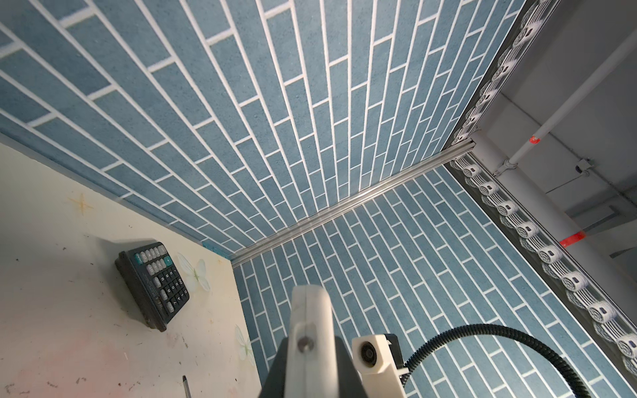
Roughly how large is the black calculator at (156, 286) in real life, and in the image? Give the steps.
Physical span: about 11.9 cm
Edges: (136, 248), (173, 317)
Apparent span = sqrt((173 - 136)^2 + (317 - 248)^2) = 78 px
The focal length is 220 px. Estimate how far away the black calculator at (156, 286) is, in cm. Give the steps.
Distance from the camera = focal length * physical span / apparent span = 220 * 11.9 / 78 = 33.6 cm
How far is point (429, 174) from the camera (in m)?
0.81
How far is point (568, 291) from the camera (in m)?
0.61
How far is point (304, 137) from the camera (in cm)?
48.7
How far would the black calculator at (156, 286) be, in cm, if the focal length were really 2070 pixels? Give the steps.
Distance from the camera = focal length * physical span / apparent span = 2070 * 11.9 / 78 = 315.8 cm
